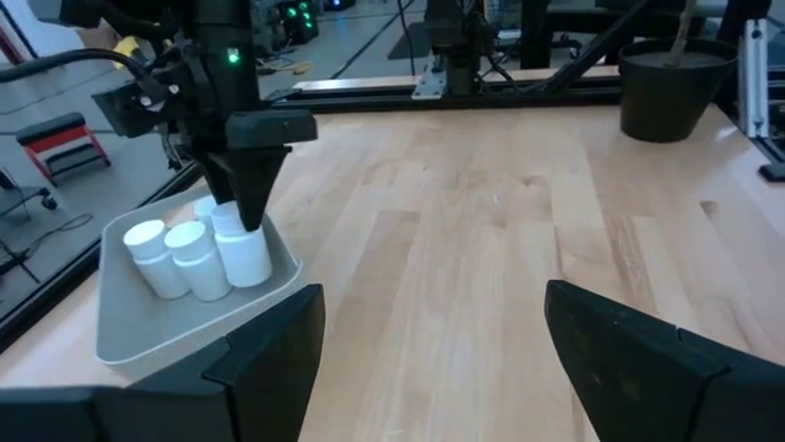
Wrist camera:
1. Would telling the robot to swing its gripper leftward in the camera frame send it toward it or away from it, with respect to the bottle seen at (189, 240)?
toward it
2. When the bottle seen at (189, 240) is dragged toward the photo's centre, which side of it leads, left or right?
right
